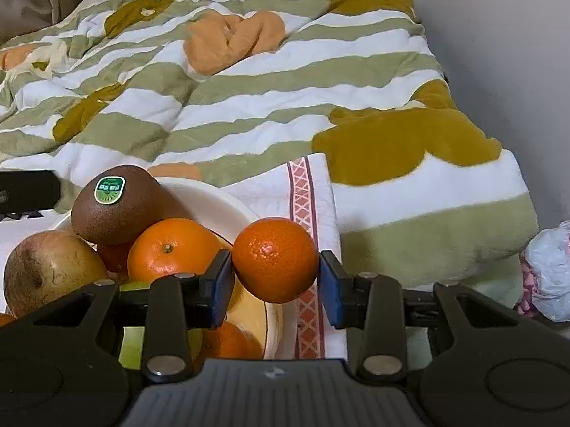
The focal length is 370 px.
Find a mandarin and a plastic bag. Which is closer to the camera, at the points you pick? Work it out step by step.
Mandarin: at (274, 254), depth ≈ 13.1 cm
Plastic bag: at (565, 256), depth ≈ 42.6 cm
Comparison: 13.1 < 42.6
Closer to the camera: mandarin
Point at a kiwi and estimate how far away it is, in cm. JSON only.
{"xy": [109, 214], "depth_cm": 20.1}
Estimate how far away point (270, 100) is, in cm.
62.8
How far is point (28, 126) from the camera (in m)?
0.69
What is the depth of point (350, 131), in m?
0.44
